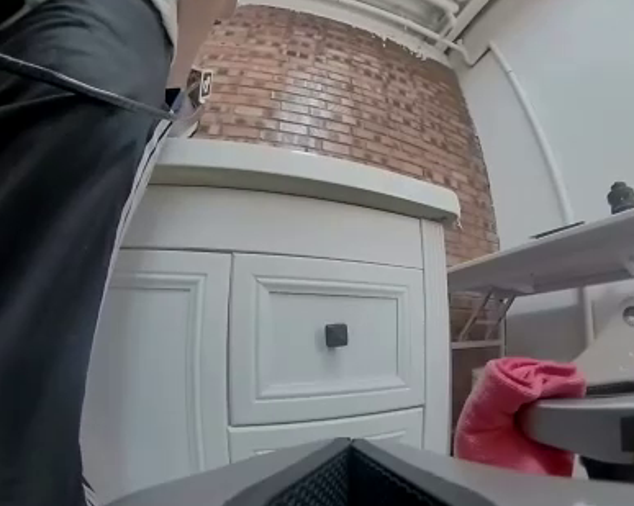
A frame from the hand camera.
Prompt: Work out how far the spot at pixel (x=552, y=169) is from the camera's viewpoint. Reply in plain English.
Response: I'd say 35.7 inches.

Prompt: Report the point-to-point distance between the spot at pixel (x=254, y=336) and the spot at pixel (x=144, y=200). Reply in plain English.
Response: Roughly 9.7 inches in a straight line.

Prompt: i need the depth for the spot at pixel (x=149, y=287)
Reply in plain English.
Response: Around 11.4 inches.

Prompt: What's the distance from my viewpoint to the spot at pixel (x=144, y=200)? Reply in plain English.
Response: Roughly 12.8 inches from the viewpoint.

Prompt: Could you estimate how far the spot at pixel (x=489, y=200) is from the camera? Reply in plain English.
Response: The camera is 48.0 inches from the spot at pixel (x=489, y=200).

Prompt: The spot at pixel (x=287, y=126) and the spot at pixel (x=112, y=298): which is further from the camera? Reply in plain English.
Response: The spot at pixel (x=287, y=126), I'd say.

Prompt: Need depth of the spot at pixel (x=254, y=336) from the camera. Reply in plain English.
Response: 11.8 inches or so.

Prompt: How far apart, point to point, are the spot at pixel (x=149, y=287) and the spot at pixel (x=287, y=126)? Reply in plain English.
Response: 36.2 inches or so.

